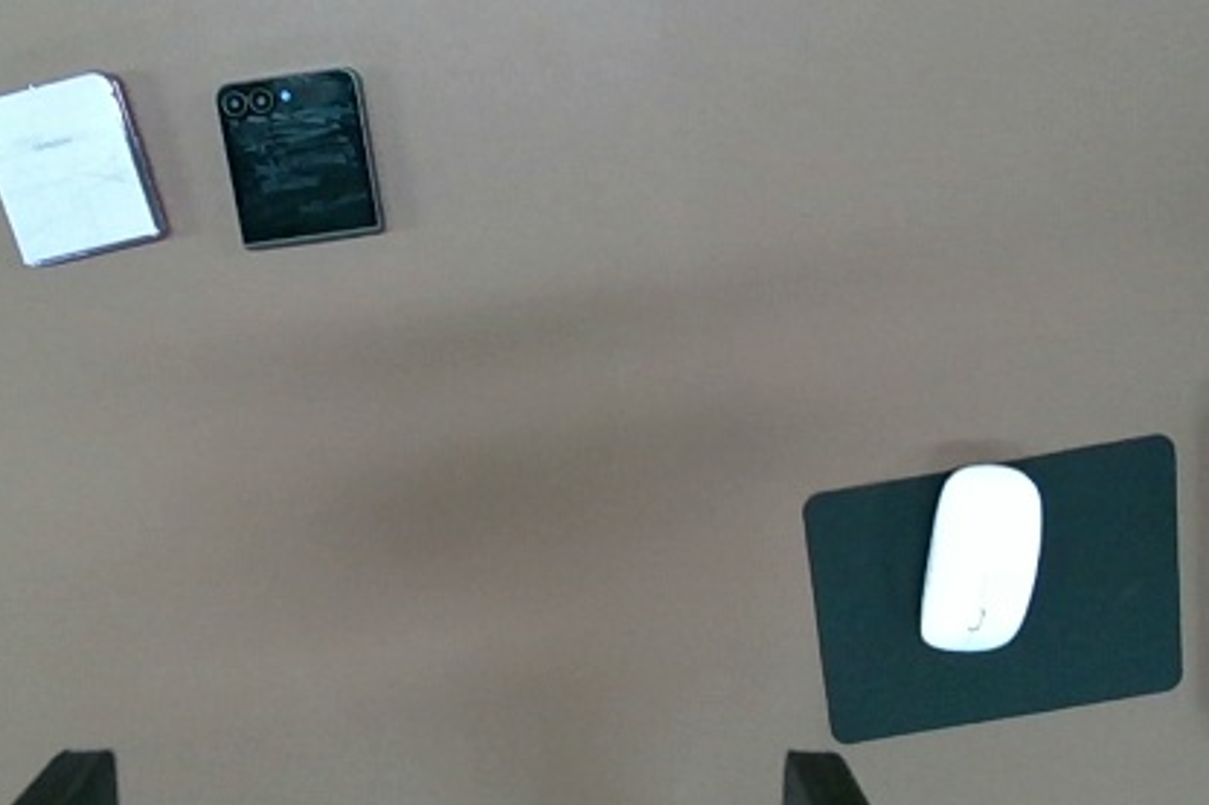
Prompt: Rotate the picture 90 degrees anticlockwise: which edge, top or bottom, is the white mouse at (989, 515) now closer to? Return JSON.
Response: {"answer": "top"}

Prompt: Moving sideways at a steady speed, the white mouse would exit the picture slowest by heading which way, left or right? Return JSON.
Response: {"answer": "left"}

